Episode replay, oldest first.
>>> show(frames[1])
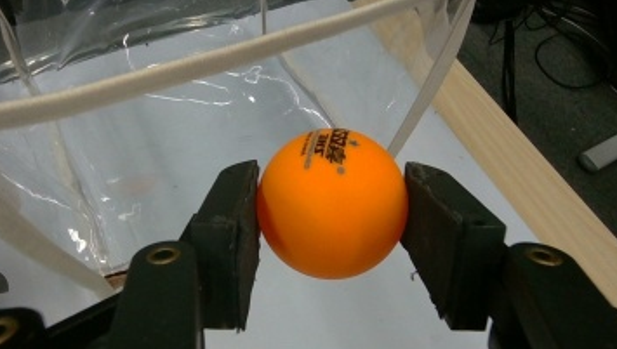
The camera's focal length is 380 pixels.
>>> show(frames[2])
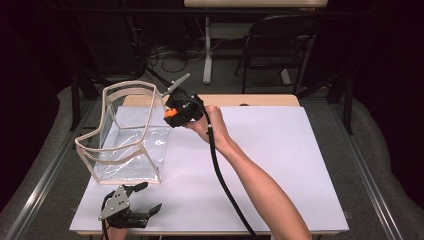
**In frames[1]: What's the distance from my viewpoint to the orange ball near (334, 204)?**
~2.9 inches

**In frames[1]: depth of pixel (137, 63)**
~14.6 inches

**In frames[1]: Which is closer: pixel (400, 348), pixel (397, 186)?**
Pixel (397, 186)

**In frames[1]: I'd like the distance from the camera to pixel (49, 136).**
~12.8 inches

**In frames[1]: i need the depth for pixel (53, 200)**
~12.0 inches

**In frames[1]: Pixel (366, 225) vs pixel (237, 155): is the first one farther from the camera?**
No

